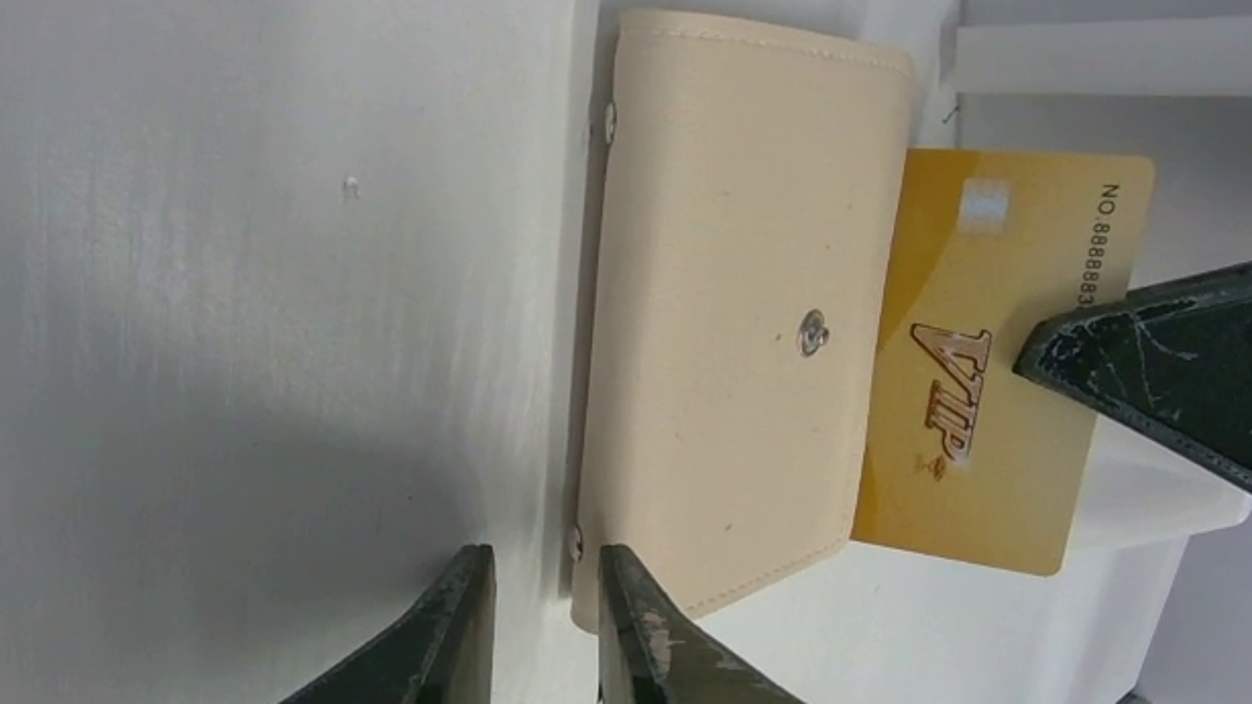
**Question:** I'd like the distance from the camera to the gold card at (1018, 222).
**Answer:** 171 mm

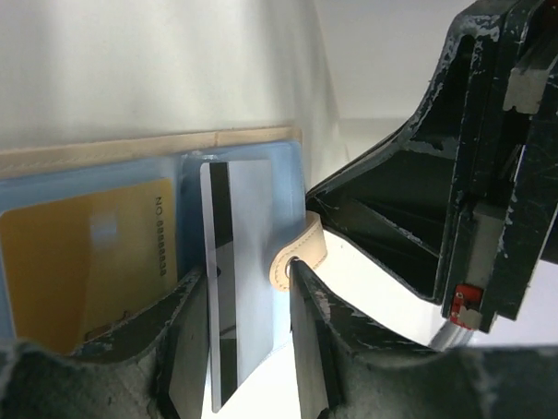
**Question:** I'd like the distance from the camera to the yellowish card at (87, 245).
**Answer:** 109 mm

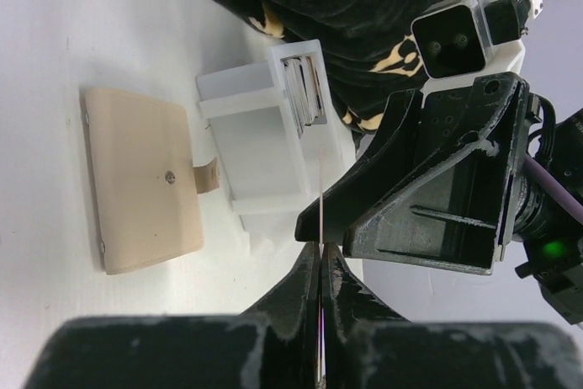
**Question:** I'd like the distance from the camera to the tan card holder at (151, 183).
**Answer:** 224 mm

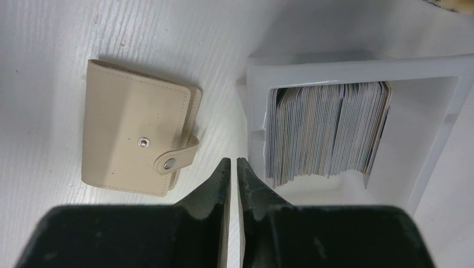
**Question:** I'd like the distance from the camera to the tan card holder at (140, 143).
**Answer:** 188 mm

